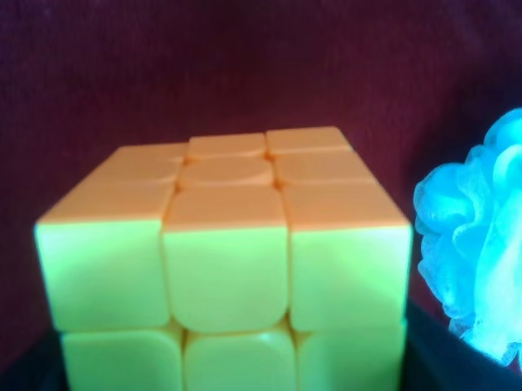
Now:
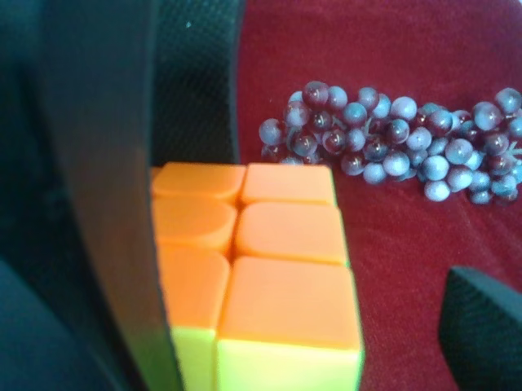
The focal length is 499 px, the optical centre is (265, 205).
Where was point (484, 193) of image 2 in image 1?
out of view
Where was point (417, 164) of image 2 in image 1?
out of view
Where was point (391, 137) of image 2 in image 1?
out of view
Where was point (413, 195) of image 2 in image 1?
out of view
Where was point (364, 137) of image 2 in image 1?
out of view
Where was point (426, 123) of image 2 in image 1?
out of view
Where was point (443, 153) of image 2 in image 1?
out of view
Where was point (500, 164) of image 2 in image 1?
out of view
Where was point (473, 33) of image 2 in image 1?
out of view
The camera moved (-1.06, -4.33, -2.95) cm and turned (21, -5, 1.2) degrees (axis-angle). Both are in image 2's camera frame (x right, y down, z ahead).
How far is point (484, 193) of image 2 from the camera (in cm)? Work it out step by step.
Same point in image 1: out of view, so can't triangulate
Estimated depth ≈ 36.6 cm
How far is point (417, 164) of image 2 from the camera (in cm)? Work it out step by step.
Same point in image 1: out of view, so can't triangulate
Estimated depth ≈ 36.0 cm
